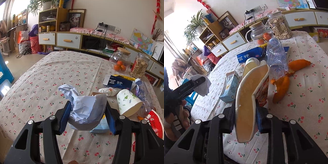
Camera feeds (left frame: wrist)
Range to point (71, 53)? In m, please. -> 0.531
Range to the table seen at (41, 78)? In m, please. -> 0.316
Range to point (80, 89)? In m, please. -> 0.291
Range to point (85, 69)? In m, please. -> 0.390
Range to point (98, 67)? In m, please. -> 0.419
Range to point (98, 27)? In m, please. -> 0.937
